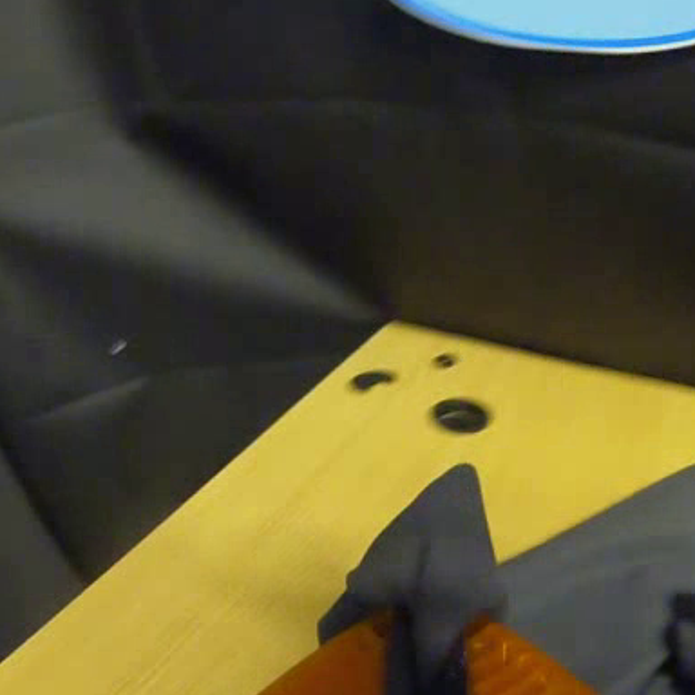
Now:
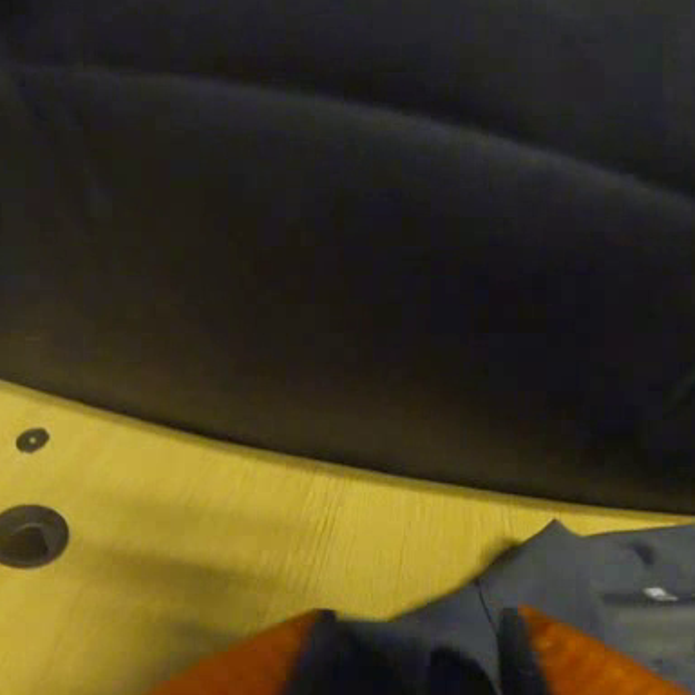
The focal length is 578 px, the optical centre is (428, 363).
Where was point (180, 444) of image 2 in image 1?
[560, 366]
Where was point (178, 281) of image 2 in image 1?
[604, 246]
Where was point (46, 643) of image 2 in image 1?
[492, 473]
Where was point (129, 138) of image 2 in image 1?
[594, 164]
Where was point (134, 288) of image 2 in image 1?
[573, 250]
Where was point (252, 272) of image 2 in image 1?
[653, 241]
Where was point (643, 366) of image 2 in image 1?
out of view
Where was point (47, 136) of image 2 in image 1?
[538, 157]
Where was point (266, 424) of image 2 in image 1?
[632, 345]
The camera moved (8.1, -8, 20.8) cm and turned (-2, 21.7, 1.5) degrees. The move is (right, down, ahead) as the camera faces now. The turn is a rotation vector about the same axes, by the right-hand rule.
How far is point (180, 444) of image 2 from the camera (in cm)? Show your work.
In image 1: (560, 366)
Lens distortion: too large to triangulate
Depth by eye ≈ 36.4 cm
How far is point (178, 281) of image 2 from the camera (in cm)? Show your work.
In image 1: (604, 246)
Lens distortion: too large to triangulate
Depth by eye ≈ 24.5 cm
